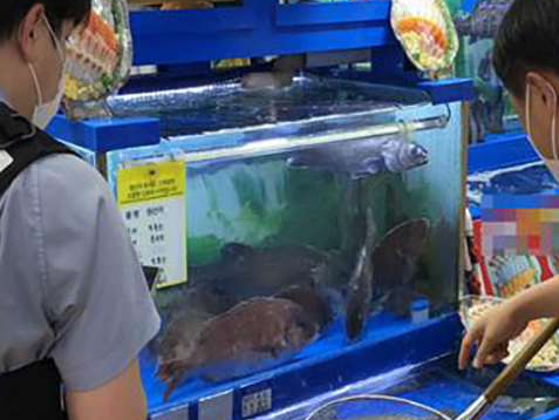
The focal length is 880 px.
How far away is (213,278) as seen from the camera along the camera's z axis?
2162mm

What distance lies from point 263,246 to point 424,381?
0.62m

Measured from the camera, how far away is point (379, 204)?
248cm

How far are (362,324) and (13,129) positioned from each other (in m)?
1.51

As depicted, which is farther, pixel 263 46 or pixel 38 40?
pixel 263 46

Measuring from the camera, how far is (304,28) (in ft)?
7.72

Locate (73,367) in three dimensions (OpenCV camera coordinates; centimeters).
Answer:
(-27, 20, 114)

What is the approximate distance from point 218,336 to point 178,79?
2.91 ft

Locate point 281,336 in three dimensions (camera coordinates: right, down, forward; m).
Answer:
(0.01, 0.33, 2.28)

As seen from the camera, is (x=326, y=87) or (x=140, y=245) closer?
(x=140, y=245)

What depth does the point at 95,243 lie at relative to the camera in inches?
43.8

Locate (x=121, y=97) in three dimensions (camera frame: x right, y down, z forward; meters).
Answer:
(-0.44, -0.31, 2.48)

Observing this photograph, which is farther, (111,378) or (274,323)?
(274,323)

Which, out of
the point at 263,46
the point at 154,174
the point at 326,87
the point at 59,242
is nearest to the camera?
the point at 59,242

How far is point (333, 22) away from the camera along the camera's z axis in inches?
94.9

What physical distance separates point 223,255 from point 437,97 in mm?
803

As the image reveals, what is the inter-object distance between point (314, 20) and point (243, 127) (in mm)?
414

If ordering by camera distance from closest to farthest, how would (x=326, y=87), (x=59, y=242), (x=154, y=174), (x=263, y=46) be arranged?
(x=59, y=242), (x=154, y=174), (x=263, y=46), (x=326, y=87)

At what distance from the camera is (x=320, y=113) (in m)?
2.34

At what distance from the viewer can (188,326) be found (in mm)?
2111

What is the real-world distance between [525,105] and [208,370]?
1.02m

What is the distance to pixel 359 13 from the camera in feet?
8.11

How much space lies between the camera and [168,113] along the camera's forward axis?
2319mm
